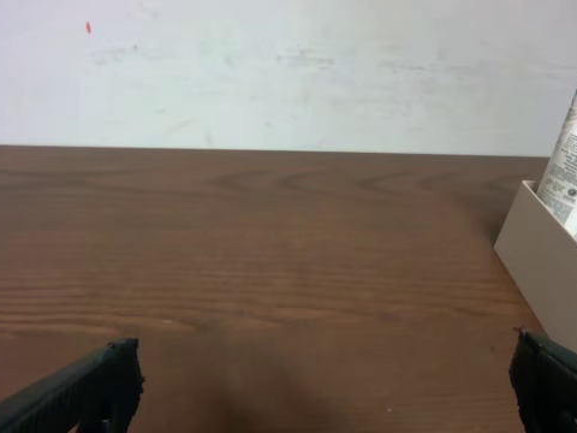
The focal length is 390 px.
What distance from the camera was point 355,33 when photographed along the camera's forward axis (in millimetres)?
533

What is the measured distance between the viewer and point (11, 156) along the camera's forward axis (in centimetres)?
57.8

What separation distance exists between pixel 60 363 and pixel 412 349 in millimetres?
280

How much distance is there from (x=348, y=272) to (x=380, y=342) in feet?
0.293

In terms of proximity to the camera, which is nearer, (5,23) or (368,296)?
(368,296)

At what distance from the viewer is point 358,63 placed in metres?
0.557

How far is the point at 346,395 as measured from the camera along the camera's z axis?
0.291m

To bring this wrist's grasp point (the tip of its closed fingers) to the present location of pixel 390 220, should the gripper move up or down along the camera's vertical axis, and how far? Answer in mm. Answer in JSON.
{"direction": "up", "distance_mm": 29}

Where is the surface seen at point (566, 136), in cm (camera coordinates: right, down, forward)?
(25.4, -7.3, 33.6)

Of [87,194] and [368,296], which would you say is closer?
[368,296]

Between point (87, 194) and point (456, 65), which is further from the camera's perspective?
point (456, 65)

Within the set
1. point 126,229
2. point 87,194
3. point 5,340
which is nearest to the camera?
point 5,340

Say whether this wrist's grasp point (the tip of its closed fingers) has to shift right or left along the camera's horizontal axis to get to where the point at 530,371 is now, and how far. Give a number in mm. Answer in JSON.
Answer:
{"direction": "right", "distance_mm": 48}

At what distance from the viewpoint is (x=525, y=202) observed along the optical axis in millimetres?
376

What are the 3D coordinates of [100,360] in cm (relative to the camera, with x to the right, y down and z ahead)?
(-3.8, 2.9, 8.2)

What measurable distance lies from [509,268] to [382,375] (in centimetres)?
20.7

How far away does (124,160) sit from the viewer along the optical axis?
0.585m

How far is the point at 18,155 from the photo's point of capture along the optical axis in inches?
22.80

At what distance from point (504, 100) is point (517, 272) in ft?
1.107

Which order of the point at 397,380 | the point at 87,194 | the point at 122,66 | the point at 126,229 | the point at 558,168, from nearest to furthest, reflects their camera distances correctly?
the point at 397,380 < the point at 558,168 < the point at 126,229 < the point at 87,194 < the point at 122,66

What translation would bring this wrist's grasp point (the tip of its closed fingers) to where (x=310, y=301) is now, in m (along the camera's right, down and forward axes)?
(0.015, 0.046, 0.274)

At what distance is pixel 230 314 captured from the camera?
1.159 feet

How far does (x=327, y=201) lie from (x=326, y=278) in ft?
0.478

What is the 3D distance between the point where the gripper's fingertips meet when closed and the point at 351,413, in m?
0.218

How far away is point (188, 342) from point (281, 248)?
147 millimetres

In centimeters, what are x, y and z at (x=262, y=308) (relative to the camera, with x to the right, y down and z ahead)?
(-2.3, 8.4, 36.0)

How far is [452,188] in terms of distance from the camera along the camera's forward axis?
559 millimetres
